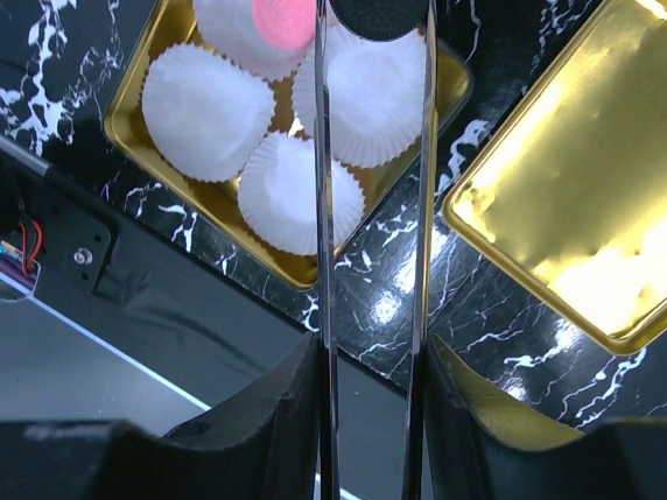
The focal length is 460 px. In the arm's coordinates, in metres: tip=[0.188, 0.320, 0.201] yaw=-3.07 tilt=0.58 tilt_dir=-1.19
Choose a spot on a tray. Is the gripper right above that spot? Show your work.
Tray: pixel (604, 195)
Going straight down, the gripper lands at: (426, 228)
Error right in the image ≈ 0.116 m
Error up in the image ≈ 0.027 m
Image right, in the arm's axes = (cos(yaw), sin(yaw)) = (cos(-3.07), sin(-3.07)) = (-0.997, -0.072)
Image up, in the arm's axes = (-sin(yaw), cos(yaw)) = (0.072, -0.997)
Move = error right × image right + error up × image up = 0.116 × (-0.997, -0.072) + 0.027 × (0.072, -0.997) = (-0.114, -0.035) m
New position = tip + move = (0.188, 0.320) + (-0.114, -0.035) = (0.074, 0.285) m
Length of the move = √((-0.114)² + (-0.035)²) = 0.119 m
Lined up (within 0.02 m)? 0.119 ≥ 0.02, so no
